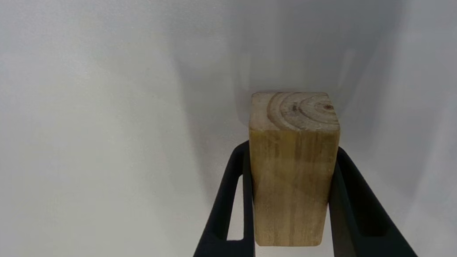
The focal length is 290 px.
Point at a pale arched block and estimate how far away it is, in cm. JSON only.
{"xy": [294, 177], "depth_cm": 9.8}
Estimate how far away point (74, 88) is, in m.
0.114
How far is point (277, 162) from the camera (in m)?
0.094
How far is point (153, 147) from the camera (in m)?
0.133
